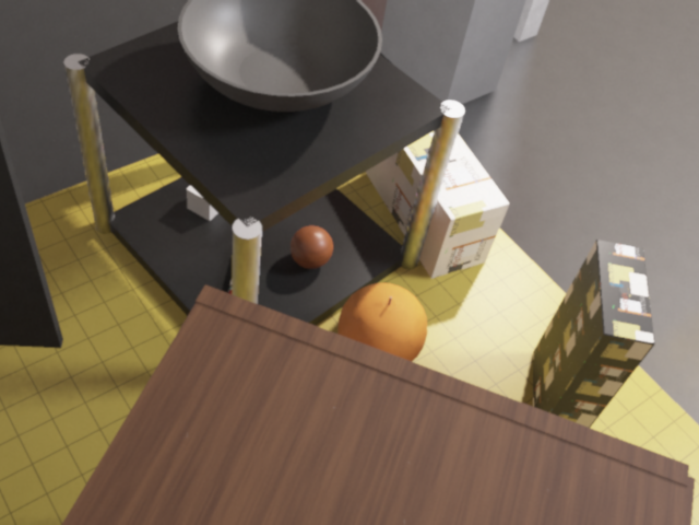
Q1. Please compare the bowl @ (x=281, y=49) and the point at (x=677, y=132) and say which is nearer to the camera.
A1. The bowl @ (x=281, y=49)

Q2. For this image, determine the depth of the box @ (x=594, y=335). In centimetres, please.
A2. 62.3 cm

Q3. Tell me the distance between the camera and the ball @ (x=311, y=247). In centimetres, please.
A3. 77.9 cm

